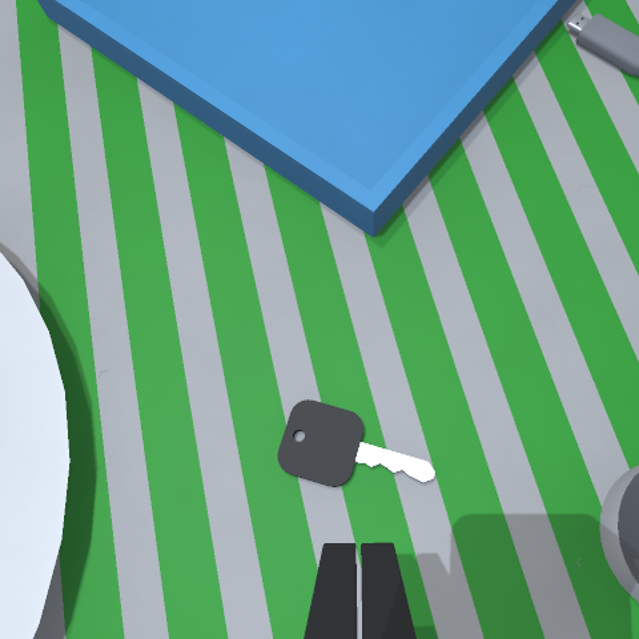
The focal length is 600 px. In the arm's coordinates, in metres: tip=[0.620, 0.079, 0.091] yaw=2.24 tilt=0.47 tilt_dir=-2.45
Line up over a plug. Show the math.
Plug: pixel (615, 44)
Where the gripper would land: (362, 572)
Error right in the image ≈ 0.109 m
Error up in the image ≈ 0.201 m
Image right, in the arm's axes = (cos(yaw), sin(yaw)) = (cos(2.24), sin(2.24)) = (-0.620, 0.784)
Image up, in the arm's axes = (-sin(yaw), cos(yaw)) = (-0.784, -0.620)
Move = error right × image right + error up × image up = 0.109 × (-0.620, 0.784) + 0.201 × (-0.784, -0.620) = (-0.225, -0.039) m
Target = tip + move = (0.620, 0.079) + (-0.225, -0.039) = (0.395, 0.040) m
Length of the move = √((-0.225)² + (-0.039)²) = 0.228 m
Already lined up (within 0.02 m)? 0.228 ≥ 0.02, so no
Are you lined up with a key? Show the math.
Key: pixel (337, 447)
Where the gripper would land: (362, 572)
Error right in the image ≈ -0.007 m
Error up in the image ≈ 0.038 m
Image right, in the arm's axes = (cos(yaw), sin(yaw)) = (cos(2.24), sin(2.24)) = (-0.620, 0.784)
Image up, in the arm's axes = (-sin(yaw), cos(yaw)) = (-0.784, -0.620)
Move = error right × image right + error up × image up = -0.007 × (-0.620, 0.784) + 0.038 × (-0.784, -0.620) = (-0.025, -0.029) m
Target = tip + move = (0.620, 0.079) + (-0.025, -0.029) = (0.595, 0.050) m
Length of the move = √((-0.025)² + (-0.029)²) = 0.038 m
Lined up (within 0.02 m)? 0.038 ≥ 0.02, so no
